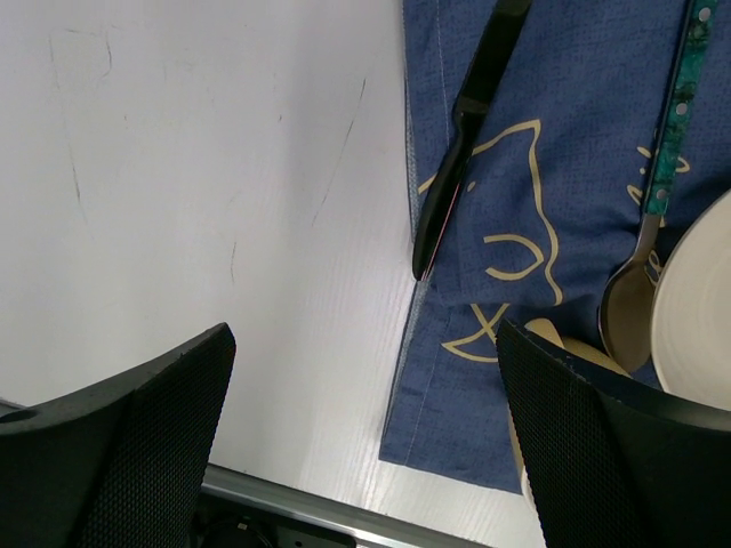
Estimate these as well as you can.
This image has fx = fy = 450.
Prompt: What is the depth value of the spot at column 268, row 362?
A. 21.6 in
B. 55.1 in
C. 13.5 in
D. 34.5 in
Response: C

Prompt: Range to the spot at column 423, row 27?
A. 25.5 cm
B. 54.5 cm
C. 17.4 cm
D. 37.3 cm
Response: A

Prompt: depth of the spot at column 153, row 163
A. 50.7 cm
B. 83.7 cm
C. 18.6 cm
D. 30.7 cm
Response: D

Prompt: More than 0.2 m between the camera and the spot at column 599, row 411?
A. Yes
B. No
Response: B

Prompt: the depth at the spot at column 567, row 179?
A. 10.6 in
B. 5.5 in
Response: A

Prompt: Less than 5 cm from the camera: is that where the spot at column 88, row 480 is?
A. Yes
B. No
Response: B

